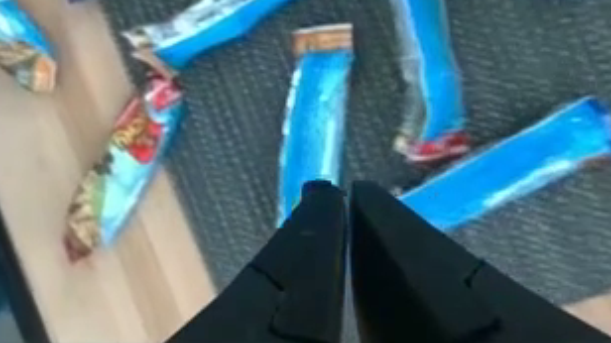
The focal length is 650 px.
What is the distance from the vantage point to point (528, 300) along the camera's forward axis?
7.0cm

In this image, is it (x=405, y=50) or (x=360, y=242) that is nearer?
(x=360, y=242)

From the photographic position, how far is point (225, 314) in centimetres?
6.5

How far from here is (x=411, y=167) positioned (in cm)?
35.2

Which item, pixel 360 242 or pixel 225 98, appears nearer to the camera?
pixel 360 242

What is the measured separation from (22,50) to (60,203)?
0.099m

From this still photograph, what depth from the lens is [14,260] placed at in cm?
42.7

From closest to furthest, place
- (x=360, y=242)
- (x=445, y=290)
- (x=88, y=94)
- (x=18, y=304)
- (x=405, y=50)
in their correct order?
(x=445, y=290)
(x=360, y=242)
(x=405, y=50)
(x=88, y=94)
(x=18, y=304)

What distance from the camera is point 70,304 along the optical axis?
1.381 ft

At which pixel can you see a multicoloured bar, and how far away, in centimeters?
(123,171), 37.4 centimeters

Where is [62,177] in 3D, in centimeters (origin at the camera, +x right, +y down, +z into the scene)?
(-15.4, 0.3, 41.0)

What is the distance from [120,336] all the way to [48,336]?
0.053 m

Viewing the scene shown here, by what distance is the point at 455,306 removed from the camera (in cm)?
6.8

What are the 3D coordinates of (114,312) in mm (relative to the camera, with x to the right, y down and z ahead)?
(-120, 87, 414)

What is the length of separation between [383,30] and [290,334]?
0.301 meters

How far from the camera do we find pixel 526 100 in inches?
13.04

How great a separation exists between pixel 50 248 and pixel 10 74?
4.49 inches

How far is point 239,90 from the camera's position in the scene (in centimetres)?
37.1
